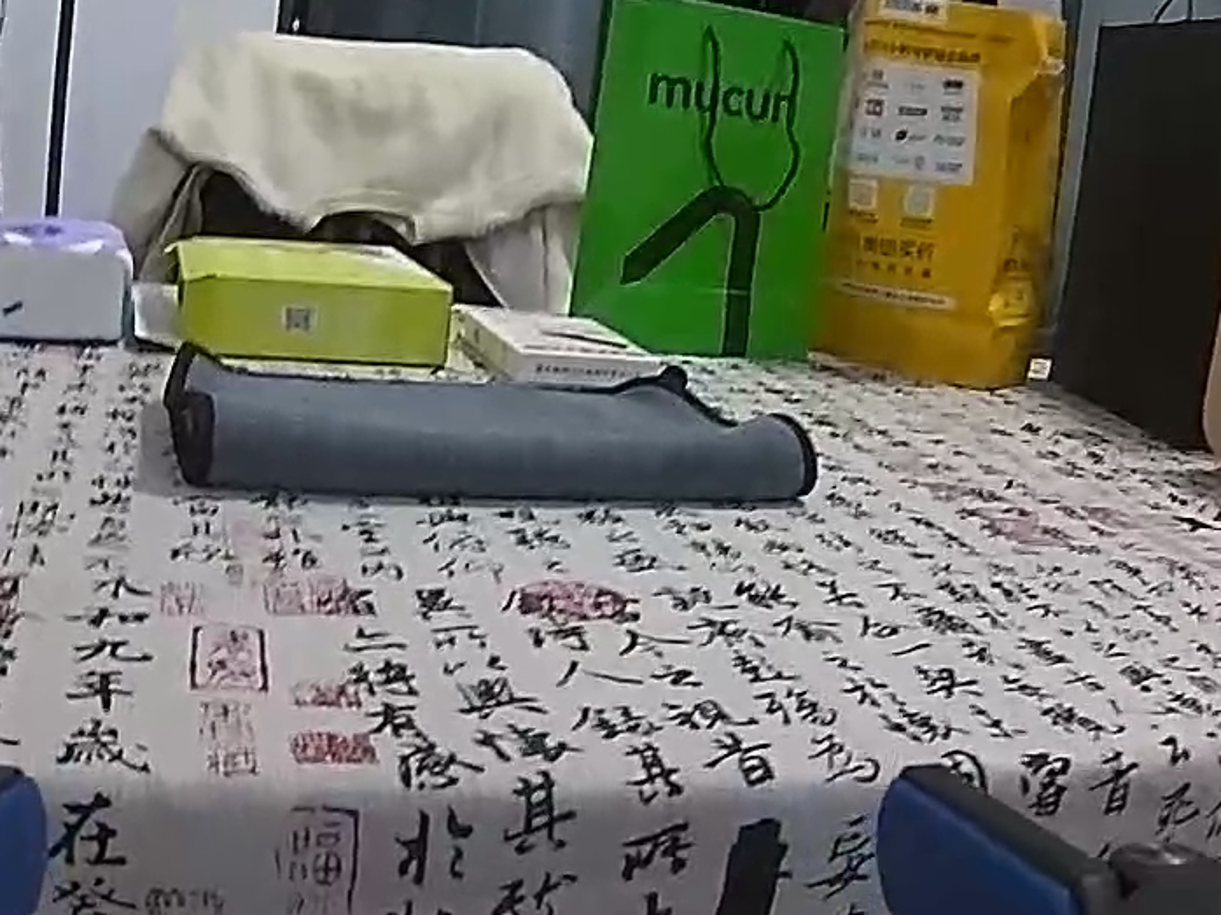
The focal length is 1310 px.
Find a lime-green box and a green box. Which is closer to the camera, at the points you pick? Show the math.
Lime-green box: pixel (254, 296), depth ≈ 78.7 cm
Green box: pixel (719, 107), depth ≈ 93.7 cm
Comparison: 78.7 < 93.7
Closer: lime-green box
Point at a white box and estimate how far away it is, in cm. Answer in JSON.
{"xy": [49, 280], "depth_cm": 76.7}
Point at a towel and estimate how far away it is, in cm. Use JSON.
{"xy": [467, 146], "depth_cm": 174.7}
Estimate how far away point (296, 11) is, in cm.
228.1
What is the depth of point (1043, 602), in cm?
49.9
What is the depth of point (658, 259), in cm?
96.2
